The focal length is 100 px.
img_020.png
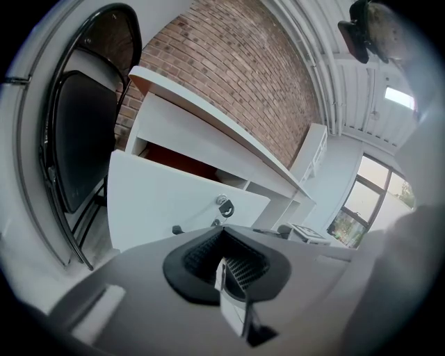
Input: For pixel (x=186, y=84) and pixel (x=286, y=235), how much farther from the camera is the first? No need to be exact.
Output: Pixel (x=186, y=84) sits 15 inches further back.
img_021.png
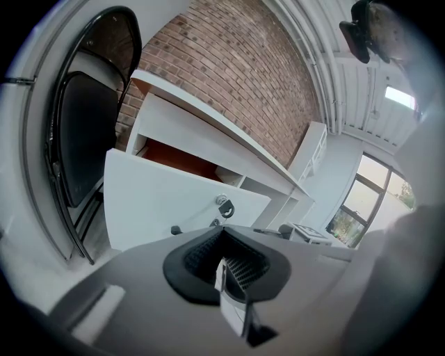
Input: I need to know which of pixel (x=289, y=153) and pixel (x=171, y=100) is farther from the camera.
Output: Pixel (x=289, y=153) is the farther one.
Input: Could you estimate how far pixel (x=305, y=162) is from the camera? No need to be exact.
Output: Its depth is about 53 inches.
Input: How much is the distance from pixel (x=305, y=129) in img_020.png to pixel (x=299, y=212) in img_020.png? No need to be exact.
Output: Close to 53 inches.
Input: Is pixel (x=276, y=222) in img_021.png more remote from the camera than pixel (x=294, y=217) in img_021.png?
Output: nope
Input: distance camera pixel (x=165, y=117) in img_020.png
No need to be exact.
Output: Looks like 6 inches.
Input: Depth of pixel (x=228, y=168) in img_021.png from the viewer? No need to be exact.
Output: 12 inches from the camera.
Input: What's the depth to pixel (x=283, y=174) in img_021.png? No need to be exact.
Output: It's 15 inches away.
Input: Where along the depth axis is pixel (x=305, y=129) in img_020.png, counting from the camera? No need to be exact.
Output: Its depth is about 56 inches.
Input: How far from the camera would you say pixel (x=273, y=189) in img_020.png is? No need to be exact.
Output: Close to 17 inches.
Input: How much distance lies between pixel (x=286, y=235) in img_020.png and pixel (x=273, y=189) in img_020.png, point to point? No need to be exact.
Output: My estimate is 13 inches.
